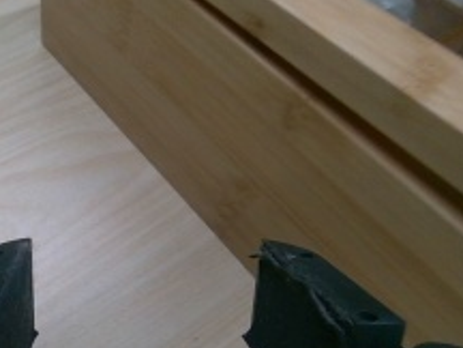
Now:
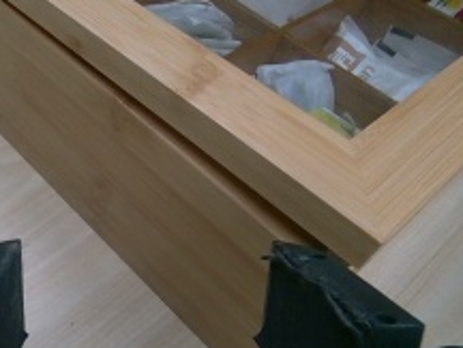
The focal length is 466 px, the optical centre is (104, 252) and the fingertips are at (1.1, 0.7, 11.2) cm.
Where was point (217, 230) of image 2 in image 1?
[409, 254]
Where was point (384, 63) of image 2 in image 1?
out of view
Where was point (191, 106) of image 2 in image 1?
[426, 110]
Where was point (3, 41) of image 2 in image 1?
[144, 16]
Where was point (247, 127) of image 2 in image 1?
out of view
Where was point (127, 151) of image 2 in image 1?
[297, 153]
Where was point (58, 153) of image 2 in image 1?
[190, 146]
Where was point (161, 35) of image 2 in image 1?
[369, 18]
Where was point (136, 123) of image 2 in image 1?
[321, 122]
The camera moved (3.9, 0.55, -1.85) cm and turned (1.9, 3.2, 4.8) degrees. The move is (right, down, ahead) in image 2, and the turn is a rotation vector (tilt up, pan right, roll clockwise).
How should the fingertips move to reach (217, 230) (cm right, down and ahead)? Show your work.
Match in image 1: (409, 254)
Lens distortion: small
With the camera's turn undone = (409, 254) rotated by (-1.9, -3.2, -4.8) degrees = (373, 246)
Shift in x = 373 - 217 = 156 px
Pixels from centre = 373 - 104 = 269 px
Depth = (focal length × move right - pixels from centre × move ahead) / shift = (466 × 3.9 - 269 × (-1.85)) / 156 = (1817.4 - (-497.65)) / 156 = 2315.05 / 156 = 14.8 cm
Right of the camera = (x - centre x) × depth / focal length = (217 - 104) × 14.8 / 466 = 3.6 cm
Down from the camera = (y - centre y) × depth / focal length = (230 - 252) × 14.8 / 466 = -0.7 cm
From the fingertips = (right, down, depth) - fingertips = (3.6, -0.7, 14.8) - (1.1, 0.7, 11.2) = (2.5, -1.4, 3.6) cm
Between the fingers? no
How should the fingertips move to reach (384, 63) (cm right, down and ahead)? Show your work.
Match in image 1: out of view, so can't triangulate
Depth by eye ≈ 20.0 cm
Right of the camera ≈ 12.2 cm
Down from the camera ≈ -8.2 cm
From the fingertips = (right, down, depth) - fingertips = (12.2, -8.2, 20.0) - (1.1, 0.7, 11.2) = (11.1, -8.9, 8.8) cm
Between the fingers? no
